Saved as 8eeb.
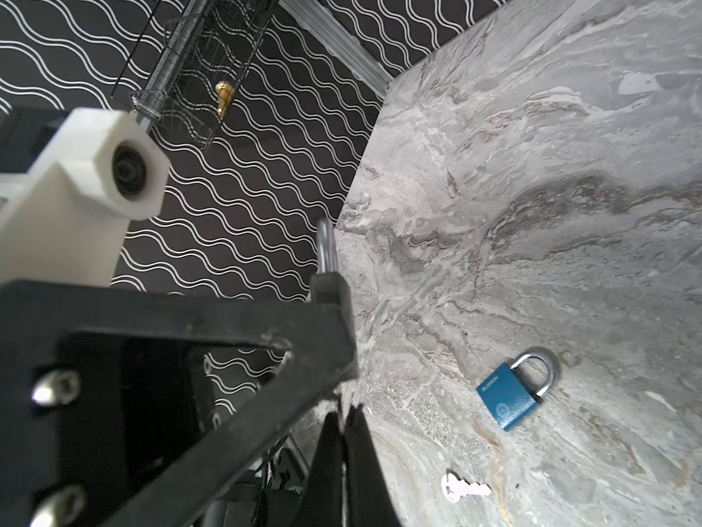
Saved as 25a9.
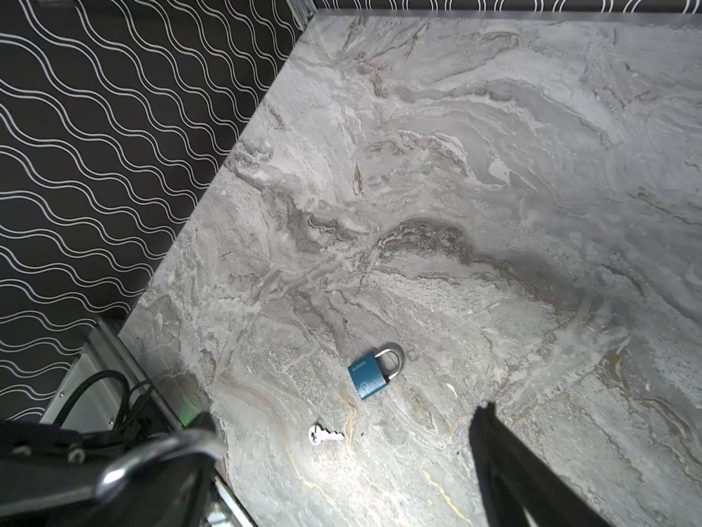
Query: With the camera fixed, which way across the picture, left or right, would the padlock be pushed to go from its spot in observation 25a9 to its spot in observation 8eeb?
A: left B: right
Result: B
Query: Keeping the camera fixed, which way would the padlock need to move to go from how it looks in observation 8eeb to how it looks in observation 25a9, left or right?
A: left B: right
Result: A
